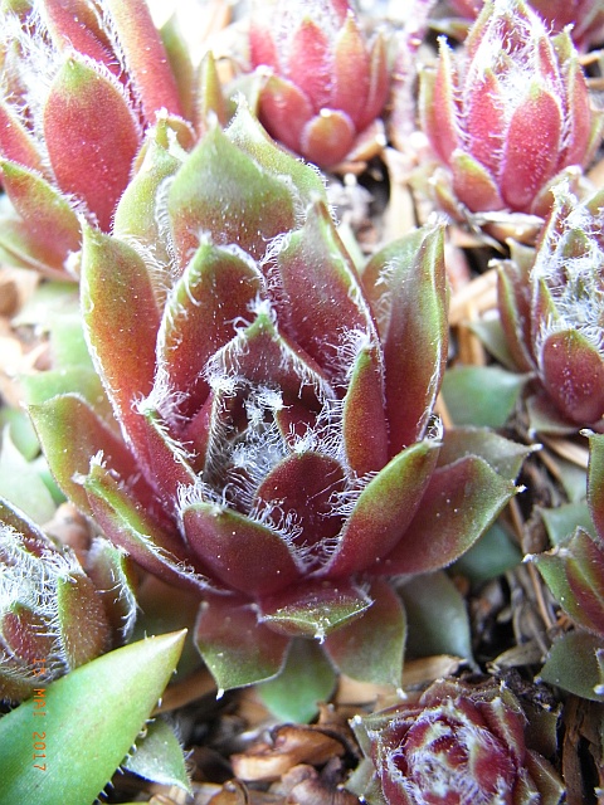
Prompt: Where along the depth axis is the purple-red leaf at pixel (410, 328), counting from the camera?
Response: around 0.124 m

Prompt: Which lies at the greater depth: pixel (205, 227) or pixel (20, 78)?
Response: pixel (20, 78)

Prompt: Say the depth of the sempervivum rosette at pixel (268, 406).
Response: around 0.120 m

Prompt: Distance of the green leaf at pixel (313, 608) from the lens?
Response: around 0.119 m

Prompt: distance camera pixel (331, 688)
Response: around 0.137 m

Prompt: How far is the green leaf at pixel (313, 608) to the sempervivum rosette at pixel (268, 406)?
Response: around 0.021 m

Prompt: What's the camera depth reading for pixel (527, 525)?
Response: around 0.142 m

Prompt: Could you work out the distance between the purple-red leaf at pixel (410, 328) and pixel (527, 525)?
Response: around 0.033 m

